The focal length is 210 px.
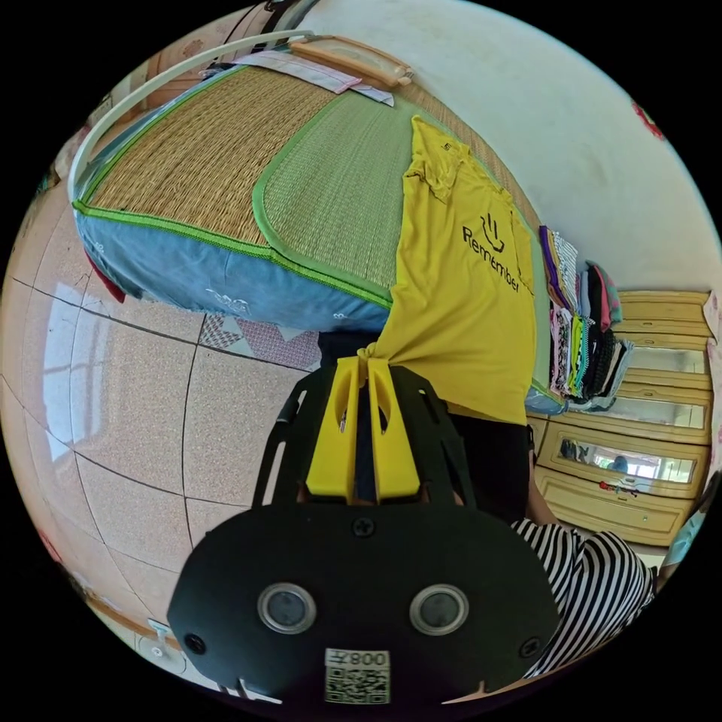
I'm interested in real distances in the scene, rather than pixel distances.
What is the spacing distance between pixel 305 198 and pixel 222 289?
0.19m

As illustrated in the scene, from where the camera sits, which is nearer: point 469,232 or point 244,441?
point 469,232

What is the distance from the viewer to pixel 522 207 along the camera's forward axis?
0.68 metres

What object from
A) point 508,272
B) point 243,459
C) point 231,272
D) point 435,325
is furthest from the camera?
point 243,459

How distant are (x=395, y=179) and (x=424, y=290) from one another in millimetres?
244

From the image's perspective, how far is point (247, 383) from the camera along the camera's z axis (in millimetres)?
738

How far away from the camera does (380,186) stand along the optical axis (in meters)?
0.30

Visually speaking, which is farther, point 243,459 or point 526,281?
point 243,459

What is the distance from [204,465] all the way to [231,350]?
0.49 meters

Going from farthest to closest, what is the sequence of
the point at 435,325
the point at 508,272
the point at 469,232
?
1. the point at 508,272
2. the point at 469,232
3. the point at 435,325

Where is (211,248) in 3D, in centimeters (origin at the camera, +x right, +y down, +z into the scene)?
(-19.0, -14.7, 19.9)

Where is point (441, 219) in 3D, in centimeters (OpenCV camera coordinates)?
(16.8, -31.2, 36.6)

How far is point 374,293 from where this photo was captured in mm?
295

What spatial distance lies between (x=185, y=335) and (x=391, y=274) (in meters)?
0.77

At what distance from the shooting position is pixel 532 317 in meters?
0.62

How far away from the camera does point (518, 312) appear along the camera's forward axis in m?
0.56

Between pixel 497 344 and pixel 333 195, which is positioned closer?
pixel 333 195

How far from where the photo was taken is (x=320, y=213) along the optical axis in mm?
249

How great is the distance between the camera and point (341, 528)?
0.153 ft

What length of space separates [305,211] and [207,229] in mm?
132

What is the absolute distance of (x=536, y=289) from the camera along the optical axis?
682 mm

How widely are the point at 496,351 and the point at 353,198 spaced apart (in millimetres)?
463

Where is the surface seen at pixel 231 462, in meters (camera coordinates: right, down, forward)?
(-0.543, 0.396, 0.717)
